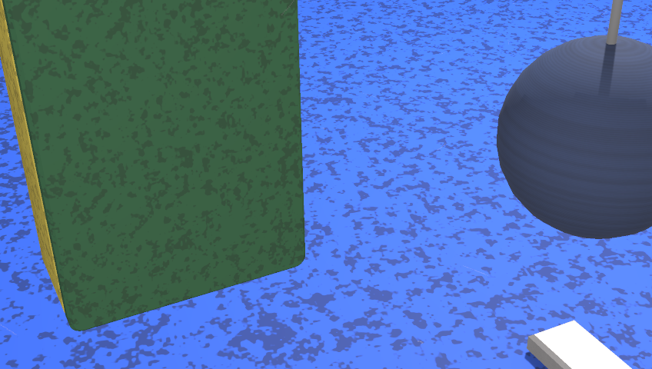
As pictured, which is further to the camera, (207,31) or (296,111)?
(296,111)

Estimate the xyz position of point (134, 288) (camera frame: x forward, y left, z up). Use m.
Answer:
(0.231, 0.050, -0.028)

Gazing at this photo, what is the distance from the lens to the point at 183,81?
0.211m

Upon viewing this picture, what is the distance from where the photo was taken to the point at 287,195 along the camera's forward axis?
0.790ft

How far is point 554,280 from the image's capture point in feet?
1.674

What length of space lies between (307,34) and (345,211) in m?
0.347

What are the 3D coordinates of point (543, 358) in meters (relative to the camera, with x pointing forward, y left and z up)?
(0.443, -0.110, -0.088)

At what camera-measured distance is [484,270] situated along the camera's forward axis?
1.703 ft

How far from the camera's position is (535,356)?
0.448 meters

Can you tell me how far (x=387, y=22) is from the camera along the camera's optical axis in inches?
35.93

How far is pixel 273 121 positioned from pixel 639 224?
0.123 m

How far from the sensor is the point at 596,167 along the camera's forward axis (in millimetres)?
259

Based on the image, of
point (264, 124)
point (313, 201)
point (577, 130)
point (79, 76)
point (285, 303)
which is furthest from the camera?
point (313, 201)

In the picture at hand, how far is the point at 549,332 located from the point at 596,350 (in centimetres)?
2.5

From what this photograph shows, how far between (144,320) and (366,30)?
494 millimetres

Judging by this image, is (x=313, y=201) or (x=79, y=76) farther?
(x=313, y=201)

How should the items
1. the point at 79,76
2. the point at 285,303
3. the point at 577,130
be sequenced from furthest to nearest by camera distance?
the point at 285,303 → the point at 577,130 → the point at 79,76

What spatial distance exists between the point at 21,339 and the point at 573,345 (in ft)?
0.947

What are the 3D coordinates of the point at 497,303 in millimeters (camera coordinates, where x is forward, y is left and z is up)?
(491, -97, -67)

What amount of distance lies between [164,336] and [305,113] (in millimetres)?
293

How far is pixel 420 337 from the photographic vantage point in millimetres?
466

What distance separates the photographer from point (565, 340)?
0.444m

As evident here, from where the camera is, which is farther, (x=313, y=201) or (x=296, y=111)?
(x=313, y=201)
